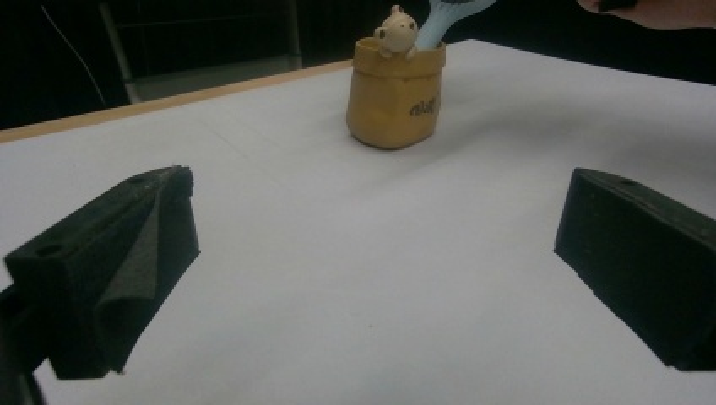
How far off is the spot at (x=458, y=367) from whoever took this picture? In camera coordinates, the spot at (x=458, y=367) has a depth of 14.9 centimetres.
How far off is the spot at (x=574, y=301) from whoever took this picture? In camera coordinates, the spot at (x=574, y=301) has a depth of 17.9 centimetres.
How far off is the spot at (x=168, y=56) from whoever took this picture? In camera coordinates, the spot at (x=168, y=56) has a depth of 149.6 centimetres.
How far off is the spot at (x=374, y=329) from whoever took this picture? In camera coordinates, the spot at (x=374, y=329) has a depth of 16.4 centimetres.
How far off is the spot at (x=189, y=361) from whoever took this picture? In camera coordinates, the spot at (x=189, y=361) has a depth of 15.0 centimetres.
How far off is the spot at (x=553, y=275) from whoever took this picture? In camera coordinates, the spot at (x=553, y=275) has a depth of 19.2 centimetres.
